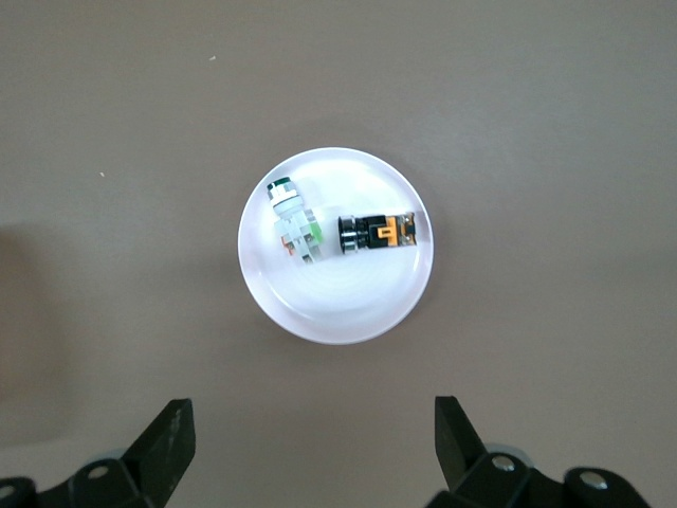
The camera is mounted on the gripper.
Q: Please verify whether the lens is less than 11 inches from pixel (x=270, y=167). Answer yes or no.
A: no
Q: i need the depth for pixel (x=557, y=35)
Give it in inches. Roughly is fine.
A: 14 inches
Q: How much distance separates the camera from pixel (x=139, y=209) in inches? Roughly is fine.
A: 17 inches
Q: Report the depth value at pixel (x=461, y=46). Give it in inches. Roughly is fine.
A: 14 inches
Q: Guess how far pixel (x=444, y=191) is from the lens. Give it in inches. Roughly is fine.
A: 15 inches
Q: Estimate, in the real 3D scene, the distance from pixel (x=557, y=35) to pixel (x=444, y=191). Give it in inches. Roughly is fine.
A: 6 inches
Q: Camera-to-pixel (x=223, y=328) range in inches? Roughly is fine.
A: 17 inches
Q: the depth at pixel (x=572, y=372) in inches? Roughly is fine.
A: 15 inches
